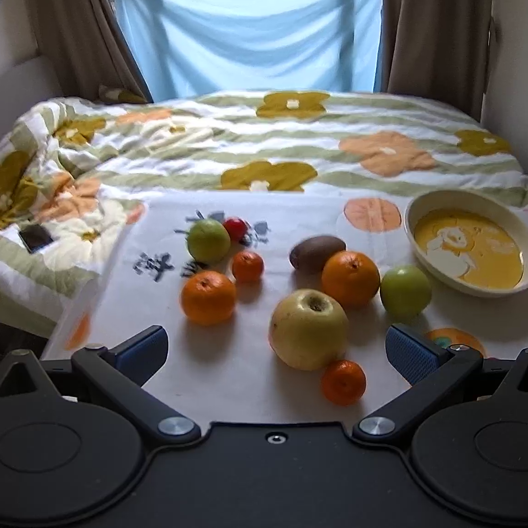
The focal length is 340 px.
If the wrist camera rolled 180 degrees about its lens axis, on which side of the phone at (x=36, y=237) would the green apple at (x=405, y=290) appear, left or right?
Left

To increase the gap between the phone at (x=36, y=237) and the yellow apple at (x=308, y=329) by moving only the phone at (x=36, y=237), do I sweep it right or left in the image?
Left

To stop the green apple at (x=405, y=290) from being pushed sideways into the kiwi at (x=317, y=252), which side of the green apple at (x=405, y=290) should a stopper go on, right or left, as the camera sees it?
Left

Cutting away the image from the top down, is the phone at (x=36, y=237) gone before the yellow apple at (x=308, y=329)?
Yes

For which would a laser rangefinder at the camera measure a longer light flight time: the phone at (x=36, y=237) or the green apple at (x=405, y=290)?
The phone

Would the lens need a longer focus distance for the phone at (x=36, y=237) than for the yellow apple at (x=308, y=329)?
Yes

